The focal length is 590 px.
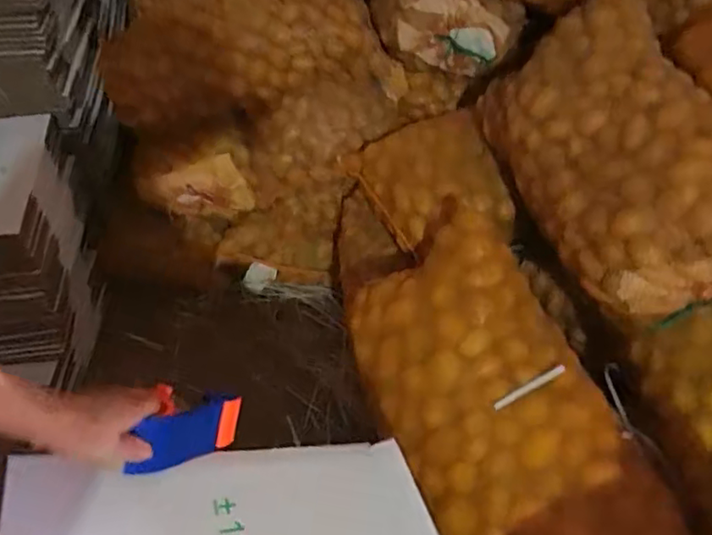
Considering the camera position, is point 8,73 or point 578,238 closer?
point 578,238

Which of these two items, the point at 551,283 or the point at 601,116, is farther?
the point at 551,283

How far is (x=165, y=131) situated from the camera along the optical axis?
1.52m

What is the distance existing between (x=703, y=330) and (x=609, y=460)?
235 millimetres

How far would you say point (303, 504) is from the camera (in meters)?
0.67

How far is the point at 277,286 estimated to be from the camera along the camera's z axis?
1.67 meters

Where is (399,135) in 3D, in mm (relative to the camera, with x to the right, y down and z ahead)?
(98, -304, 1345)

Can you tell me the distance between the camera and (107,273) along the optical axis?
162.0 cm

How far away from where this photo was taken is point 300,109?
141.4 cm

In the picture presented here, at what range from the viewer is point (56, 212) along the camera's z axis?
1.54 m

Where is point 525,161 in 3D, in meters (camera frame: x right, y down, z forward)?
(0.308, -0.196, 1.078)

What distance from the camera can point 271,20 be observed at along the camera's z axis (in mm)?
1297

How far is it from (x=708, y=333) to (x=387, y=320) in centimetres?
48.3

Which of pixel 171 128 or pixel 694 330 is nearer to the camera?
pixel 694 330

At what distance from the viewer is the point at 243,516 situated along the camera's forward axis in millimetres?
643

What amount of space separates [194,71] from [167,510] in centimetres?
113.8

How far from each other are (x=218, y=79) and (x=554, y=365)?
1.00 m

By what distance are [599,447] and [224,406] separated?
1.713 ft

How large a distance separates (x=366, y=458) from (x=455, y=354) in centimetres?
27.3

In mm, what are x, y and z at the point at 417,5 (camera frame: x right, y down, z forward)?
(135, -575, 1261)

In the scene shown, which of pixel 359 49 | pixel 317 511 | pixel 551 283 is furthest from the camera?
pixel 359 49

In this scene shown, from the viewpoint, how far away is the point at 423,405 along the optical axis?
3.106 ft

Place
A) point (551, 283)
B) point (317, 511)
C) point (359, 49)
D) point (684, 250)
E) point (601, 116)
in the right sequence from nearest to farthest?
1. point (317, 511)
2. point (684, 250)
3. point (601, 116)
4. point (551, 283)
5. point (359, 49)
